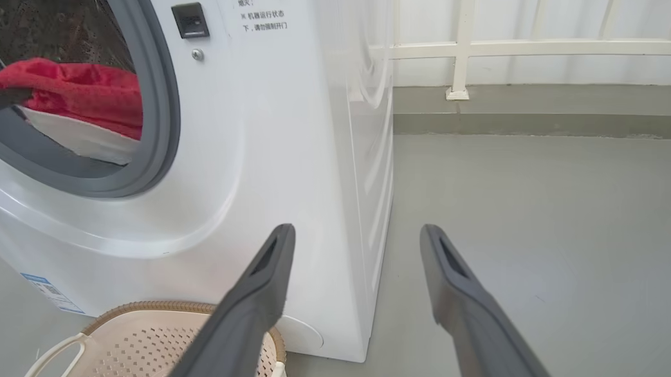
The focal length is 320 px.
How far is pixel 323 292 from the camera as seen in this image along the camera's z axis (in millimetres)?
360

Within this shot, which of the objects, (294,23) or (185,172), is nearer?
(294,23)

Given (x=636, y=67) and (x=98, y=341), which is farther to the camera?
(x=636, y=67)

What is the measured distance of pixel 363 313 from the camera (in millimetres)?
410

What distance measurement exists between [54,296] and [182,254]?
39.9cm

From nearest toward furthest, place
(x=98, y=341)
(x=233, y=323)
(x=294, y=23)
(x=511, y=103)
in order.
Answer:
(x=233, y=323) → (x=294, y=23) → (x=98, y=341) → (x=511, y=103)

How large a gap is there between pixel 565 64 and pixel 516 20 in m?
0.258

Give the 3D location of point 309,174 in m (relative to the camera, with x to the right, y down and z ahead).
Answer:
(-0.022, -0.012, 0.265)

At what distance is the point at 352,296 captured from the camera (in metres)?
0.357

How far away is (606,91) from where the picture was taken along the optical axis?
1037 millimetres

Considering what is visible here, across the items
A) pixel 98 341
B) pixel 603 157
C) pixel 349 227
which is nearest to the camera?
pixel 349 227

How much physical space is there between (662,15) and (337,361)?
4.303 feet

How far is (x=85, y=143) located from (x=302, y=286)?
0.304 meters

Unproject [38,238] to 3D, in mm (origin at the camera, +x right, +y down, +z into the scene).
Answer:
(-418, 70, 441)

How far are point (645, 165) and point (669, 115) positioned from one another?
0.683 feet

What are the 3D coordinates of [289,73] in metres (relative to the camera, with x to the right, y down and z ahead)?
(-0.031, -0.078, 0.220)

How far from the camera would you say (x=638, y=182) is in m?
0.749

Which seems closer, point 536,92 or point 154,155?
point 154,155

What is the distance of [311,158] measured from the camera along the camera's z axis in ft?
0.841

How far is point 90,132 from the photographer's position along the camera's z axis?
0.349m

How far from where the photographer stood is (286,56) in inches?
8.43

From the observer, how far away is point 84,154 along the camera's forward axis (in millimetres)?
407

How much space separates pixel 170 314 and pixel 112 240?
5.03 inches
